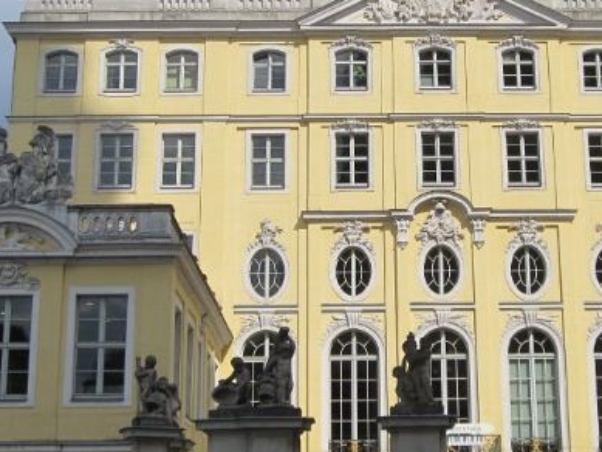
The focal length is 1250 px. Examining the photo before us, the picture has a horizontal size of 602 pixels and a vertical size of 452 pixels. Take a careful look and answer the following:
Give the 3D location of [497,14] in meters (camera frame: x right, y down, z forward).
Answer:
(6.81, -7.33, 42.72)

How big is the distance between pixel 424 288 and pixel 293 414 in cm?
2094

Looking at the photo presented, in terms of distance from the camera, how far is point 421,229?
40.8 meters

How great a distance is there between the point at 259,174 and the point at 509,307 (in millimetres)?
9500

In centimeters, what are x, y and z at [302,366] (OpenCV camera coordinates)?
(6, 443, 3959)

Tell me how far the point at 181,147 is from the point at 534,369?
13.9 meters

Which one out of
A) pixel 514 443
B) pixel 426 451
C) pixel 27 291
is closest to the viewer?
pixel 426 451

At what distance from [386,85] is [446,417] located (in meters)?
23.9

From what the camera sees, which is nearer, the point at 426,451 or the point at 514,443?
the point at 426,451

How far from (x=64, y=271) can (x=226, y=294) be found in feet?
45.9

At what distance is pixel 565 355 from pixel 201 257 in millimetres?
12123

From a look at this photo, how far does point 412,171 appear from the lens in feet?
136

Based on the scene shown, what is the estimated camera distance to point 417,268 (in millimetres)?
40421

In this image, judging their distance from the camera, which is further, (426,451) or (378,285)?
(378,285)

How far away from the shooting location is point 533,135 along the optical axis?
41760 mm

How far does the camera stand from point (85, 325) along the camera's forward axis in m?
27.1

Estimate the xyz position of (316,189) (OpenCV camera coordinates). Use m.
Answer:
(0.52, -1.21, 41.50)

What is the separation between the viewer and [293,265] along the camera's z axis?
40.9m

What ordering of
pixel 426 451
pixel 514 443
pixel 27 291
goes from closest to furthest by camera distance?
pixel 426 451
pixel 27 291
pixel 514 443

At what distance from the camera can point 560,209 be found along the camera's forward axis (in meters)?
40.7

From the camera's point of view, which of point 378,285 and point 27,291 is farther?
point 378,285

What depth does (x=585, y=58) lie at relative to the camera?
140ft

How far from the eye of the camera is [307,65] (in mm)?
42790
